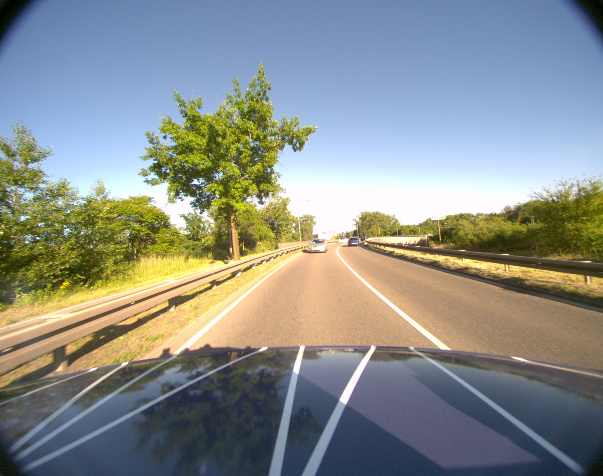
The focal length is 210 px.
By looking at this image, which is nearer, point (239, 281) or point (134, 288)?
point (239, 281)

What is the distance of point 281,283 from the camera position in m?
7.87

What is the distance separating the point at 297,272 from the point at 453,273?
6.45 meters

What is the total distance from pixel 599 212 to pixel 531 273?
526cm

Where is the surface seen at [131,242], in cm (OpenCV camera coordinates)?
(-1259, 15, 1560)

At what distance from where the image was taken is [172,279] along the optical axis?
1004cm

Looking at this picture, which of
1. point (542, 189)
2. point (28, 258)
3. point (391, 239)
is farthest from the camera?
point (391, 239)

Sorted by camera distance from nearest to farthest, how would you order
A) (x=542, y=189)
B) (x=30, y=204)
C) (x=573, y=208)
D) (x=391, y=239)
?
(x=30, y=204), (x=573, y=208), (x=542, y=189), (x=391, y=239)

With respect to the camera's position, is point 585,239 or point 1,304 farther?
point 585,239

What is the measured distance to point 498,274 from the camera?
7082mm

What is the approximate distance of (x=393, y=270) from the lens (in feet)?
32.5

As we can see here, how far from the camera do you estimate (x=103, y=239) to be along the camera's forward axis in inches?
430

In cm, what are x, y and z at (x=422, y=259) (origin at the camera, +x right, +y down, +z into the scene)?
(672, 107, 1192)

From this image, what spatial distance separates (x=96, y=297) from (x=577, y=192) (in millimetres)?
17523

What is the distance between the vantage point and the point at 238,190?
9652mm

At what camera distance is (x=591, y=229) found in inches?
298

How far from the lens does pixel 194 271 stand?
1294cm

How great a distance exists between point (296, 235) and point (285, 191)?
13.0 m

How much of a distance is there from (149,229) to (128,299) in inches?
431

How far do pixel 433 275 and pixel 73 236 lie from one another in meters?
16.2

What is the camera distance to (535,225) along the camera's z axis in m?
10.3

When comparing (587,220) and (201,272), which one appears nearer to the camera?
(587,220)

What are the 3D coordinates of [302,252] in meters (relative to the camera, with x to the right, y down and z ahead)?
(-0.03, 1.33, 23.36)
